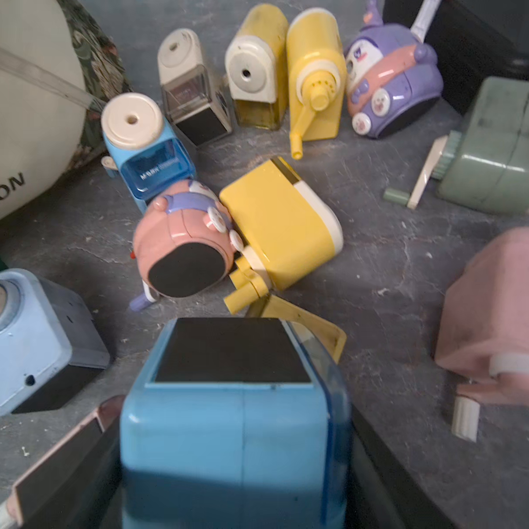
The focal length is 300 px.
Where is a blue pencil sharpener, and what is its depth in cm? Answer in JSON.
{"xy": [235, 426], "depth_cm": 6.4}
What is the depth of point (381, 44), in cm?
24.2
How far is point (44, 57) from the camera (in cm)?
24.1
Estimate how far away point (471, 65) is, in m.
0.254
